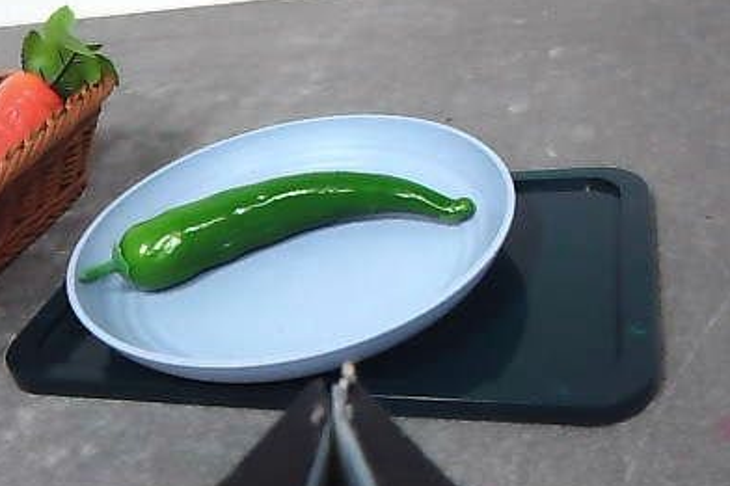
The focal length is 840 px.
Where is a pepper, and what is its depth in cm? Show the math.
Location: (209, 233)
Edges: (113, 257), (425, 187)
Size in the image = √((425 - 113)² + (257 - 187)²) = 320 px
Physical size ≈ 14.5 cm
Distance = focal length · physical size / size in the image = 840 · 14.5 / 320 = 38.1 cm
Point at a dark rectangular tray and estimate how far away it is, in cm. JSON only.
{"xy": [552, 341], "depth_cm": 31.1}
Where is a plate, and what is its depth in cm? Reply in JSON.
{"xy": [324, 298], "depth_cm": 35.8}
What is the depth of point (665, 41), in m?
0.529
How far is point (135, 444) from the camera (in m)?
0.314
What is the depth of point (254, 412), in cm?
31.5
